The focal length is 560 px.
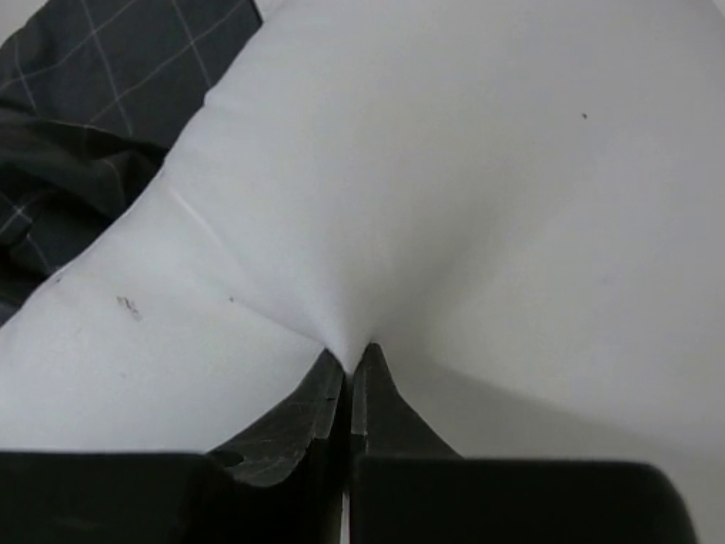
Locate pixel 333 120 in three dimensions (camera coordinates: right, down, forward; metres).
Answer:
(-0.008, -0.041, 0.153)

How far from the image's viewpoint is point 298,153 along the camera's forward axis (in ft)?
0.49

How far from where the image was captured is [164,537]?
0.03 m

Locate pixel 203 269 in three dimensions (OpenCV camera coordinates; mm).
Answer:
(-44, -1, 155)

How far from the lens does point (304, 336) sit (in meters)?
0.15

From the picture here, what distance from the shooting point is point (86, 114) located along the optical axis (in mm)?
595

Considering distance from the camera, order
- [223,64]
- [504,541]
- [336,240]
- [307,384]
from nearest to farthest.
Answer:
[504,541], [307,384], [336,240], [223,64]

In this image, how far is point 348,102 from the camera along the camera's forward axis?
0.15 m

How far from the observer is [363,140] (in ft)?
0.50

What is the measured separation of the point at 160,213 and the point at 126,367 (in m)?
0.04

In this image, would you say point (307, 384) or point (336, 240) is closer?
point (307, 384)

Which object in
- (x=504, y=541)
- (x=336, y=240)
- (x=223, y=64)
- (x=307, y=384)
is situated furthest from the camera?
(x=223, y=64)

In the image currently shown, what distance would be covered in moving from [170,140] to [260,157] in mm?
439

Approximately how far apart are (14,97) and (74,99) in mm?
95

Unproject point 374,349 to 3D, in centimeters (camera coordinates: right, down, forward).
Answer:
(0.3, 1.9, 13.7)

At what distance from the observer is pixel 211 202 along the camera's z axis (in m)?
0.15

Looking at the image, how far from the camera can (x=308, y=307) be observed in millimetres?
143

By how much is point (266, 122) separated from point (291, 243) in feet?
0.12

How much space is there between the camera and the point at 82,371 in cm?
16.4

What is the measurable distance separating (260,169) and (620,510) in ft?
0.44

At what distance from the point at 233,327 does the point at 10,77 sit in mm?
660

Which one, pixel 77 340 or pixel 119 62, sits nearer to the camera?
pixel 77 340
